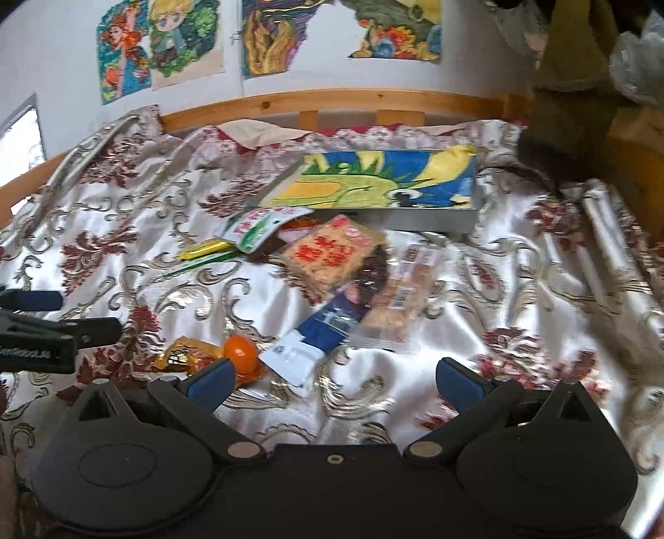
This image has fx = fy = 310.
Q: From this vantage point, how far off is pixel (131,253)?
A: Along the camera's viewing axis, pixel (131,253) is 38.1 centimetres out.
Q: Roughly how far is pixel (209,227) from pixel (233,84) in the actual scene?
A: distance from pixel (209,227) to pixel (233,84) is roughly 49.6 centimetres
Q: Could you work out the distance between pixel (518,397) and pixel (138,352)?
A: Straight-line distance, pixel (518,397) to pixel (138,352): 31.4 centimetres.
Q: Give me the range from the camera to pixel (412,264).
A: The depth at pixel (412,264) is 30.5 centimetres.
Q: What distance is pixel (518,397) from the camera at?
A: The depth at pixel (518,397) is 7.5 centimetres.
